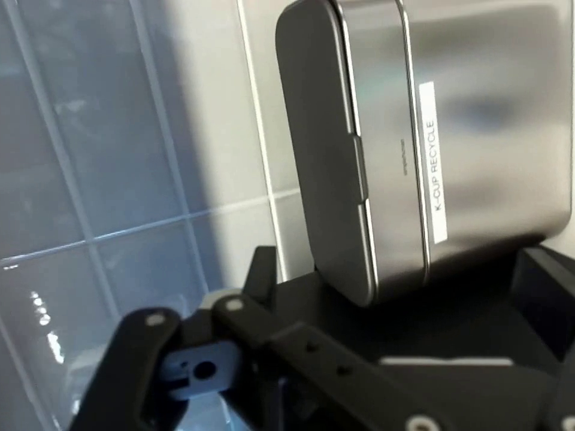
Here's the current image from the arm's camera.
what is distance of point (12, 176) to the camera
The depth is 44.1 cm.
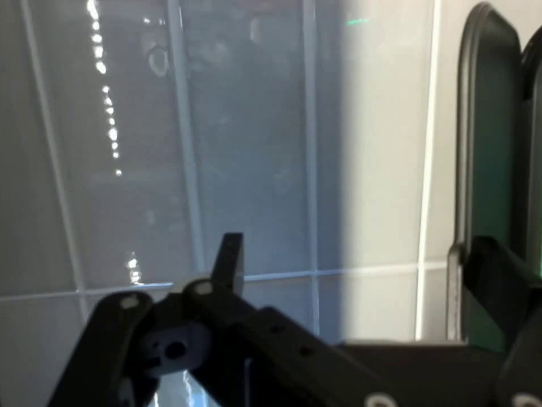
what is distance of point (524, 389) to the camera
The depth is 7.1 cm.
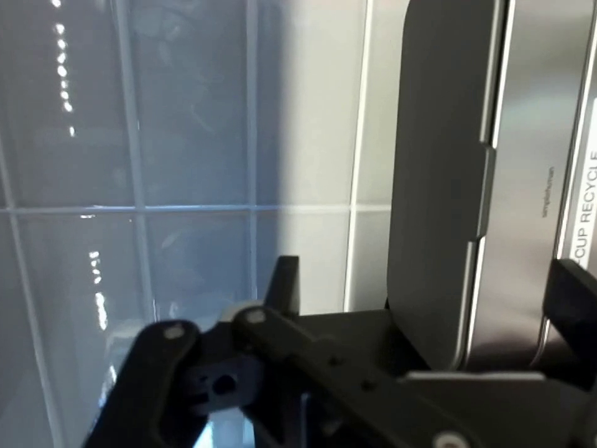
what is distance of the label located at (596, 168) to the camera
The depth is 22.5 cm.
